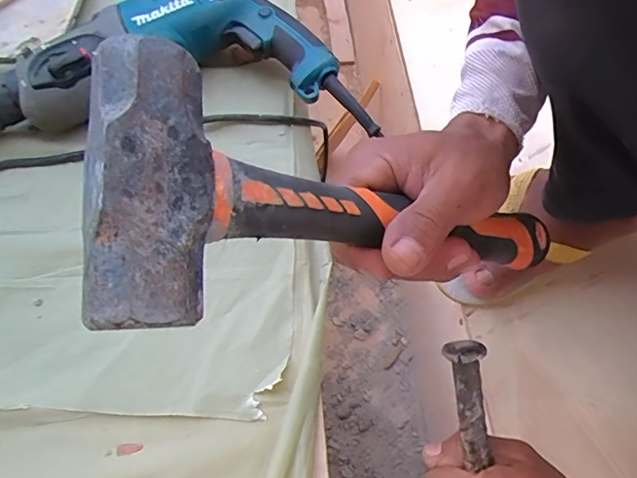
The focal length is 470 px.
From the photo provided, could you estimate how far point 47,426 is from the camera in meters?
0.376

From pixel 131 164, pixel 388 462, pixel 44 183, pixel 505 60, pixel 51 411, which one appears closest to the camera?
pixel 131 164

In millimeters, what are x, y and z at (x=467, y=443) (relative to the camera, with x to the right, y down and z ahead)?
(82, 112, 261)

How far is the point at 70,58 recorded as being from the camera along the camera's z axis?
470 mm

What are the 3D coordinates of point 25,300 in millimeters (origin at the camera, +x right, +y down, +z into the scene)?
(-262, 55, 425)

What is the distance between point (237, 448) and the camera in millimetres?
373

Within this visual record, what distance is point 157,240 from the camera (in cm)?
15.4

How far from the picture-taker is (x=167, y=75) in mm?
164

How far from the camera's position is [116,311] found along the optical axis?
14.6 centimetres

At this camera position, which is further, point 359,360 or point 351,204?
point 359,360

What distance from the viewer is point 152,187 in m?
0.155

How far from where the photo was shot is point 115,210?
0.485 feet

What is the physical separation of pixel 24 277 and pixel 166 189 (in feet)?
1.157

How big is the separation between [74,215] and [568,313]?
486 millimetres

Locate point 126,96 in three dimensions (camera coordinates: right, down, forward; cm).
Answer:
(-6.4, -4.7, 15.8)

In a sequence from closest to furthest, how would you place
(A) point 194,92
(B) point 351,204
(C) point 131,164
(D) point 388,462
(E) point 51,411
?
(C) point 131,164, (A) point 194,92, (B) point 351,204, (E) point 51,411, (D) point 388,462

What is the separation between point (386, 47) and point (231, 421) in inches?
23.44

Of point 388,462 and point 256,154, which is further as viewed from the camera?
point 388,462

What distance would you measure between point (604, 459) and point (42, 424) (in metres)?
0.452

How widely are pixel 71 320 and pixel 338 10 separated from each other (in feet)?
2.885

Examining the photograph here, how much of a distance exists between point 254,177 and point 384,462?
52.2cm

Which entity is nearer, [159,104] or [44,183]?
[159,104]

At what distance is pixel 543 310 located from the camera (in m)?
0.443
